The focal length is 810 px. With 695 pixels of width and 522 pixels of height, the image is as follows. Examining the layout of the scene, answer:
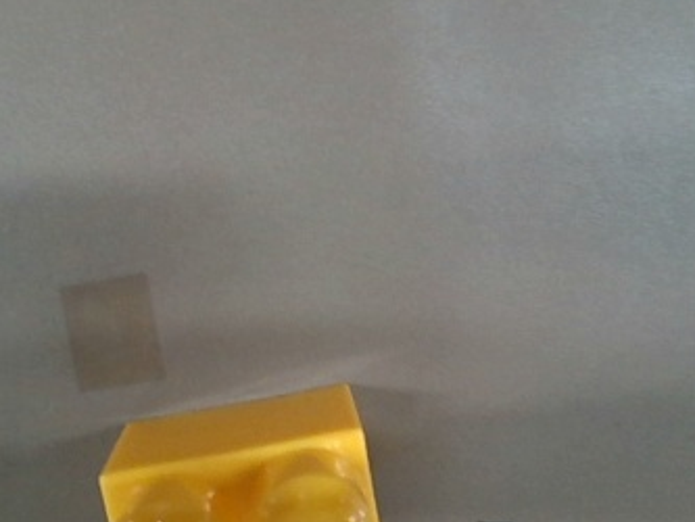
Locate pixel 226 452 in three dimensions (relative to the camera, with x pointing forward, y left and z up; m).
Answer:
(0.196, 0.030, -0.046)

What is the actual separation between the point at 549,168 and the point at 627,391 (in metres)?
0.07

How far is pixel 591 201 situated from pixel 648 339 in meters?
0.04

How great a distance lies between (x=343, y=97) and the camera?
0.22 m

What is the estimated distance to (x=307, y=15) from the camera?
214 millimetres

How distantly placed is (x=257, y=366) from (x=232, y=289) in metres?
0.02

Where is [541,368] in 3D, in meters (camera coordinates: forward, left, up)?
(0.232, -0.054, -0.030)

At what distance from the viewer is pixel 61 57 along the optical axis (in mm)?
208

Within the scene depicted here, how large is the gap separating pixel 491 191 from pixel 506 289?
28 mm

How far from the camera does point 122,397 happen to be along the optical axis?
0.722 ft

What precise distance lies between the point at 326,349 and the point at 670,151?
0.11 metres

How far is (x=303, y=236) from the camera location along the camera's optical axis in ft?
0.72

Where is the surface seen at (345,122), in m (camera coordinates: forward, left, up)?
(0.218, 0.001, 0.038)

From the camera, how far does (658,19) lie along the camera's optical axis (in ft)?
0.73

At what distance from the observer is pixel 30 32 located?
20.6cm

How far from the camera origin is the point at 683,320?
235mm

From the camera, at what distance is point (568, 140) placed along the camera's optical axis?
0.23m
